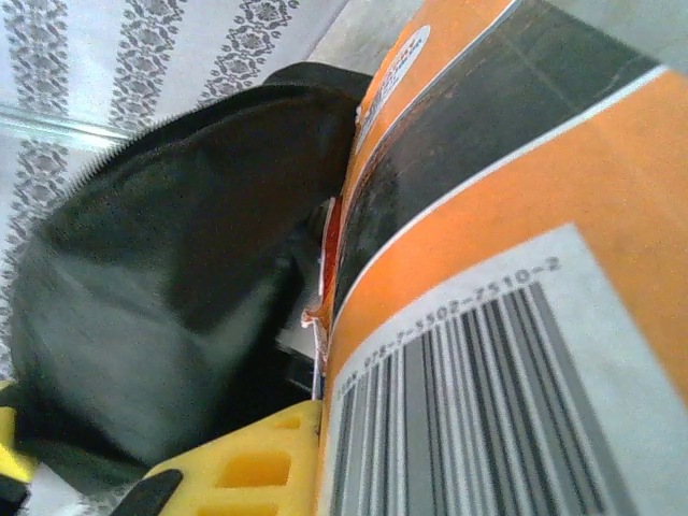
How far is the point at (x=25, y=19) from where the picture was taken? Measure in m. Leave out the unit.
0.563
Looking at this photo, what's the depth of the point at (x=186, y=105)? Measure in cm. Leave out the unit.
75.3
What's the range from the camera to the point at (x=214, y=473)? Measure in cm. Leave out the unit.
6.4
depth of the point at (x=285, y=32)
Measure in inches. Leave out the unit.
24.1
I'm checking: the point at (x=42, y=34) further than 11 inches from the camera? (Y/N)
Y
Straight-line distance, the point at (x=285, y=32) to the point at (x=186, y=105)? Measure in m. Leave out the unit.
0.248
